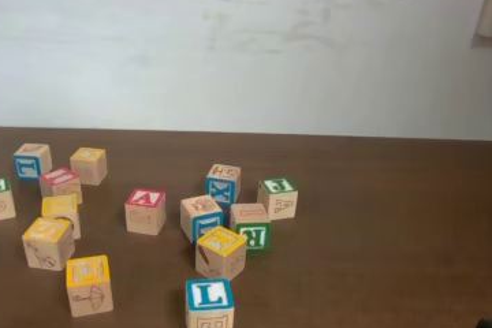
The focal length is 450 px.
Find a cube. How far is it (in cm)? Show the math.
Location: (209, 294)
Edge pixels: (186, 310), (234, 310)
Apparent size = 234 - 186 = 48 px
Physical size ~ 3.2 cm
Distance = focal length * physical size / apparent size = 450 * 3.2 / 48 = 30.0 cm
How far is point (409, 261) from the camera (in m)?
0.390
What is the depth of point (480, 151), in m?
0.612
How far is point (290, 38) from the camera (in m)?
0.583
